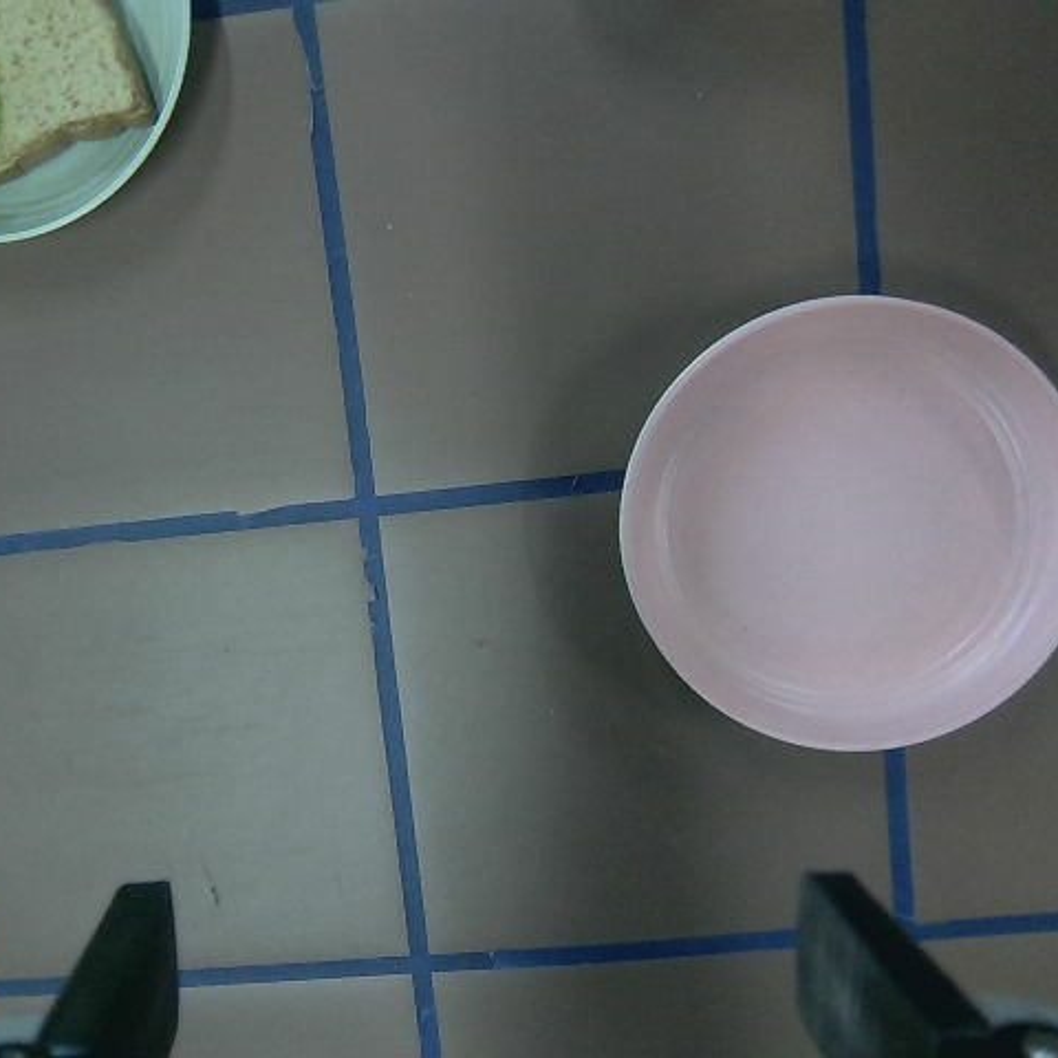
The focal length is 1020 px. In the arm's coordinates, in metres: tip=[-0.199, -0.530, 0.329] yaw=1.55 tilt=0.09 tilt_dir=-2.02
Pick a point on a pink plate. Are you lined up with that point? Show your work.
Pink plate: pixel (858, 505)
Where the gripper would land: (486, 594)
Gap right in the picture ≈ 0.173 m
Gap up in the picture ≈ 0.042 m
Picture right, in the arm's axes = (cos(yaw), sin(yaw)) = (cos(1.55), sin(1.55)) = (0.021, 1.000)
Picture up, in the arm's axes = (-sin(yaw), cos(yaw)) = (-1.000, 0.021)
Move = gap right × picture right + gap up × picture up = 0.173 × (0.021, 1.000) + 0.042 × (-1.000, 0.021) = (-0.038, 0.174) m
New position = tip + move = (-0.199, -0.530) + (-0.038, 0.174) = (-0.237, -0.356) m
Distance to move = √((-0.038)² + 0.174²) = 0.178 m
Lined up (within 0.02 m)? 0.178 ≥ 0.02, so no
